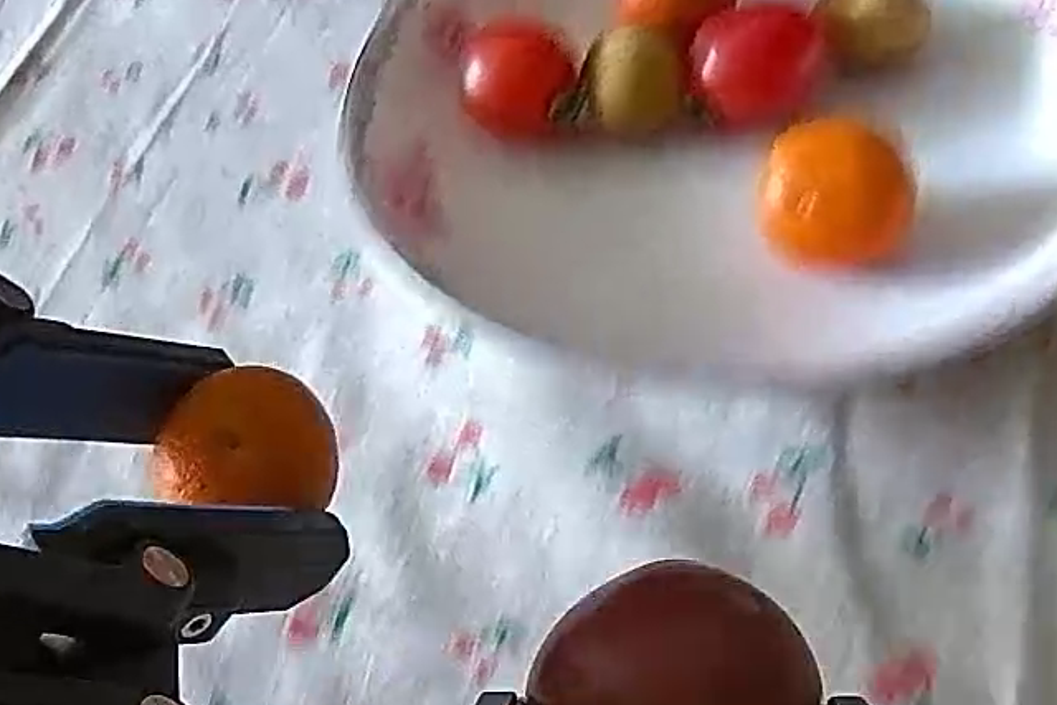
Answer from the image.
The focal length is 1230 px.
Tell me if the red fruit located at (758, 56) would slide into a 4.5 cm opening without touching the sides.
Yes.

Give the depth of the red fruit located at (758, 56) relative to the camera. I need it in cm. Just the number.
26.4

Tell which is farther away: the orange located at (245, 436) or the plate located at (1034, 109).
plate

